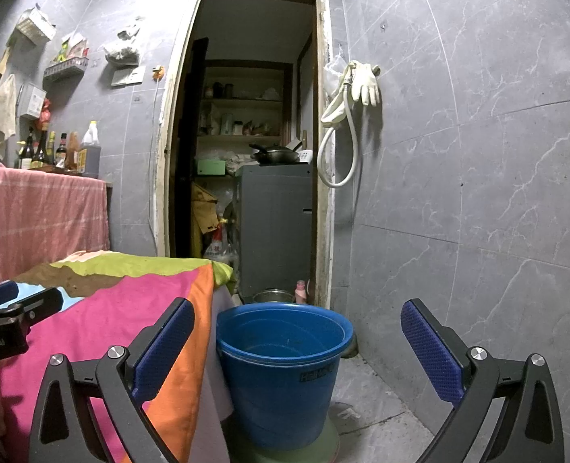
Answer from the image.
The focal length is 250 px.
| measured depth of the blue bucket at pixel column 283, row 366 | 12.3 in |
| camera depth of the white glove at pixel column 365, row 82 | 29.0 in |
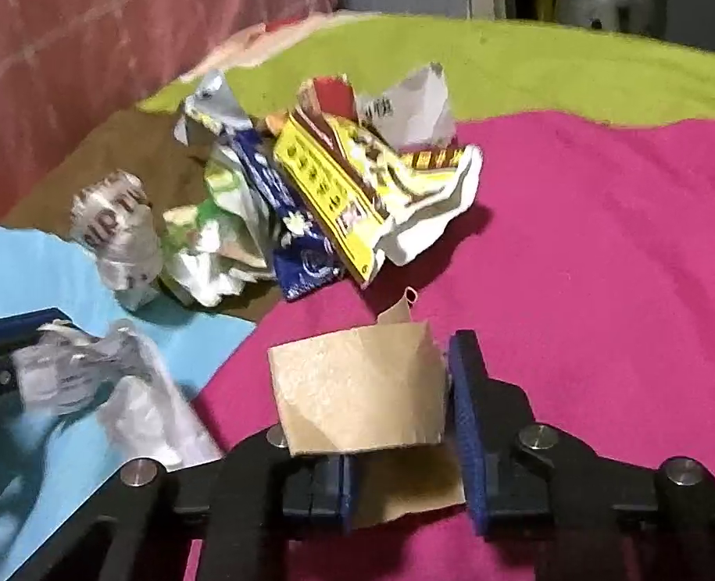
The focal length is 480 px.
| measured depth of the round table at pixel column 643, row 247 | 5.4 in |
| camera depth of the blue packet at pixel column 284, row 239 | 6.3 in |
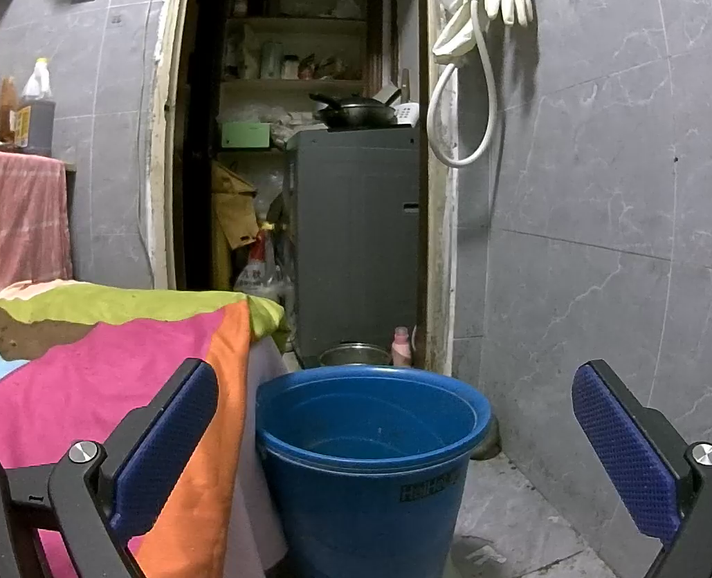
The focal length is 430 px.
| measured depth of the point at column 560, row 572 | 22.9 in |
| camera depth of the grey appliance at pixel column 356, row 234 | 53.9 in |
